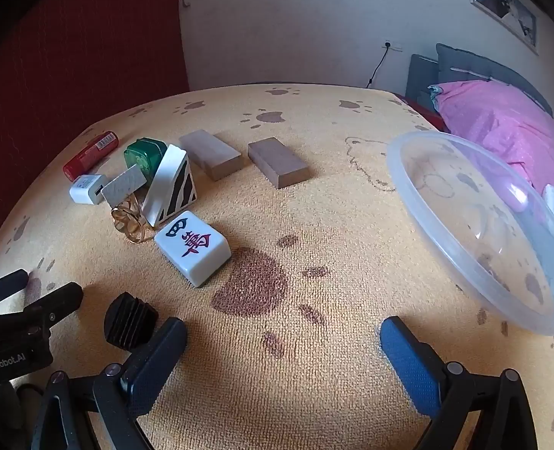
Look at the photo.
**Which is the more faraway one, the surface at (x=360, y=286) or the surface at (x=480, y=235)?**
the surface at (x=480, y=235)

**quick check: the surface at (x=411, y=356) or the surface at (x=307, y=212) closer to cam?**
the surface at (x=411, y=356)

**Please compute the straight-line distance between the surface at (x=307, y=212) and the surface at (x=480, y=235). No need to be exact. Spell it out.**
one hundred fifty-three millimetres

**Depth of the surface at (x=472, y=353) from the viewer? No need to be exact. Spell it out.**
eighty-four millimetres

